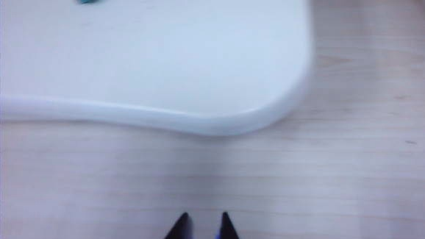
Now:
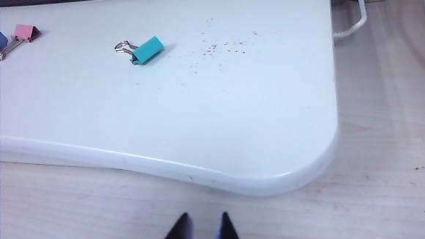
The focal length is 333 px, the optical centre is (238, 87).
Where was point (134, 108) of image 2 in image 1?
[82, 51]
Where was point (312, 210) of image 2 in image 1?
[289, 148]
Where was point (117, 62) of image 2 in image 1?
[61, 2]
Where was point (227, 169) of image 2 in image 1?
[190, 110]
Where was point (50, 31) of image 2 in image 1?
out of view
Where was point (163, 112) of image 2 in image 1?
[116, 53]
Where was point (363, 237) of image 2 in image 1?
[343, 172]
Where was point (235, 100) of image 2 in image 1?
[198, 35]
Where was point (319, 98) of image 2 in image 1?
[292, 26]
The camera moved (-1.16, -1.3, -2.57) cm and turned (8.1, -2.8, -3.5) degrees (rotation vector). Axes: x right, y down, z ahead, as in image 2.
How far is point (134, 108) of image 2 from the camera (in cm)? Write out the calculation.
Match in image 1: (82, 51)
Lens distortion: small
Corrected for the turn = (82, 51) rotated by (-8.1, 2.8, 3.5) degrees = (103, 90)
Shift in x = 103 - 134 = -31 px
Pixels from centre = 103 - 238 = -135 px
Depth = (focal length * move right - pixels from centre * move ahead) / shift = (333 * (-1.16) - (-135) * (-2.57)) / (-31) = (-386.28 - 346.95) / (-31) = -733.23 / (-31) = 23.7 cm
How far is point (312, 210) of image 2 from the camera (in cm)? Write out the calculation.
Match in image 1: (289, 148)
Lens distortion: small
Corrected for the turn = (289, 148) rotated by (-8.1, 2.8, 3.5) degrees = (303, 203)
Shift in x = 303 - 312 = -9 px, too small to triangulate
Depth by eye ≈ 22.8 cm
